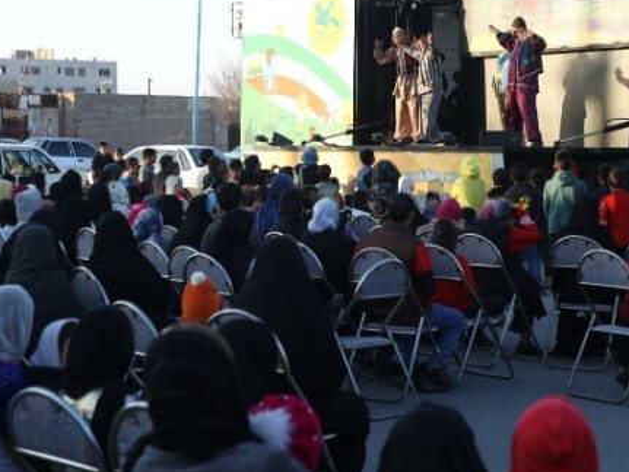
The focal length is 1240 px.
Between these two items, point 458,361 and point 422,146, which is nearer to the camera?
point 458,361

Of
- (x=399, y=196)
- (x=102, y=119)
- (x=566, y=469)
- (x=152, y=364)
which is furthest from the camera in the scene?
(x=102, y=119)

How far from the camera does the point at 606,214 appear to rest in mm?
10282

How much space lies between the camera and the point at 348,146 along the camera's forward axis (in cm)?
1925

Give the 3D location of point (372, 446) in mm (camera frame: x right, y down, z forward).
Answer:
(317, 1142, 6809)

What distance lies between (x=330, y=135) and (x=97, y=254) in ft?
44.6

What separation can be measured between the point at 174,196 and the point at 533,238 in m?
3.81

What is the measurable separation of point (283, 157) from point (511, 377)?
39.0 feet

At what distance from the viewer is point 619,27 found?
58.5 ft

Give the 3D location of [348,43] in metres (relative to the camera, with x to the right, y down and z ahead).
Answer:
(0.55, -3.17, 20.24)

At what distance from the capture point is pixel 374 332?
27.7 feet

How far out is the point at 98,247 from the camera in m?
7.42

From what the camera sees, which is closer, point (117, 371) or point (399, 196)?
point (117, 371)

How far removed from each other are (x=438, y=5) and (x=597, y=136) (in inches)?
162

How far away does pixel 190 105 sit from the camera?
64.4 metres

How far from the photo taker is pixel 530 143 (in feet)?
58.3

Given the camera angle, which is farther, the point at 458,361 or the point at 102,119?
the point at 102,119

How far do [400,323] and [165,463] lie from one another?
15.5ft

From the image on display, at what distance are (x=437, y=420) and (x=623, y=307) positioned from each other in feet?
19.1

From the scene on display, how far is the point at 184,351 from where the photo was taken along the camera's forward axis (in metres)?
3.12

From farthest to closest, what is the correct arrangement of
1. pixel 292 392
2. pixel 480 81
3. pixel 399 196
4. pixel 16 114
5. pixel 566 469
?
pixel 16 114
pixel 480 81
pixel 399 196
pixel 292 392
pixel 566 469

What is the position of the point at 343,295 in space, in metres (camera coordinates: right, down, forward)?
(0.19, 0.38, 7.96)

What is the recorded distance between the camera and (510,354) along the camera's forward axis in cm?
969
